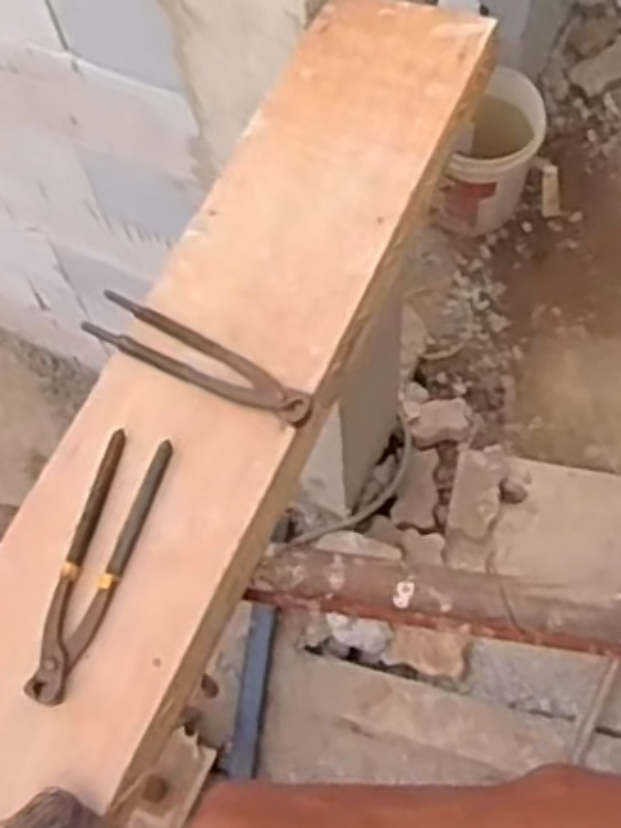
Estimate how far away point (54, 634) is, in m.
0.816
